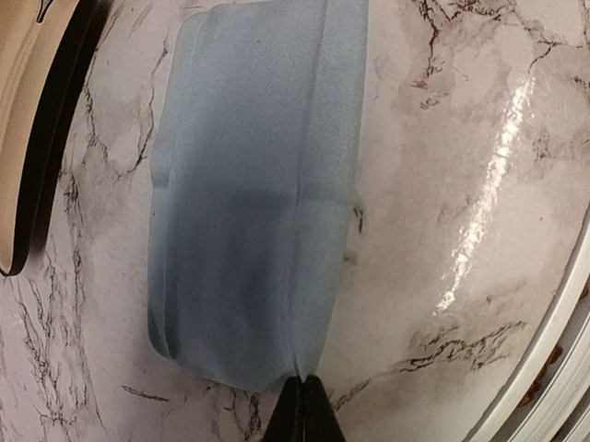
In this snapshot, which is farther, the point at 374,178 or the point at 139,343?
the point at 139,343

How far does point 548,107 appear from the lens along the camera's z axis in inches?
2.82

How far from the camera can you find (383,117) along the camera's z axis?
85 mm

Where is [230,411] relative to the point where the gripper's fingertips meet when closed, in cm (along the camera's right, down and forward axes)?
(-2.8, 1.7, 1.0)

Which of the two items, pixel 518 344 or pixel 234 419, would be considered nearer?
pixel 518 344

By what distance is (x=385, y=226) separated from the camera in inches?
3.42

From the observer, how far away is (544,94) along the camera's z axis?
0.072m

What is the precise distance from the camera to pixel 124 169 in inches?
4.28

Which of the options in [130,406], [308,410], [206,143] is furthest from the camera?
[130,406]

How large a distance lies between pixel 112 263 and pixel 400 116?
4.74 inches

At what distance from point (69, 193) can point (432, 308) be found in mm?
157

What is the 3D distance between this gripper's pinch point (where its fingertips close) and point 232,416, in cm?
3.5

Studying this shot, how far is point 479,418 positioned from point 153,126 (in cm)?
15.9

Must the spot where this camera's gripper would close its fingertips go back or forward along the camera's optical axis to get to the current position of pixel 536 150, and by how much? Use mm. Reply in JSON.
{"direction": "back", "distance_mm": 19}

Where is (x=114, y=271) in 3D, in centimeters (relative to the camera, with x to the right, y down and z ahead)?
(-7.7, 1.8, 11.3)

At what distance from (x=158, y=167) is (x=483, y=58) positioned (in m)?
0.116

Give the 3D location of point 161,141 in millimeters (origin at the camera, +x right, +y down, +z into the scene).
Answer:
(-51, -31, 103)

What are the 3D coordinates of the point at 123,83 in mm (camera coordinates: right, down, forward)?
(-75, -61, 108)

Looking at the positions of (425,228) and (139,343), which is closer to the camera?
(425,228)

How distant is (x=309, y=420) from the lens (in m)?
0.067

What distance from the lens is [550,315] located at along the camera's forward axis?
0.249ft

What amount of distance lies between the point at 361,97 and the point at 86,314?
14.8 centimetres

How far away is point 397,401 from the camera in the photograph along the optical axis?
8.8 centimetres

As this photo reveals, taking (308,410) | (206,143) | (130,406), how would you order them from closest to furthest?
(308,410)
(206,143)
(130,406)

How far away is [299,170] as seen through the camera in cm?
8.9

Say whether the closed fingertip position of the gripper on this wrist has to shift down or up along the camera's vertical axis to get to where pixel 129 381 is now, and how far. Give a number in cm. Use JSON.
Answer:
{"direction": "down", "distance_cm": 1.7}

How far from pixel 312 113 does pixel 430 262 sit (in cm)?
5.5
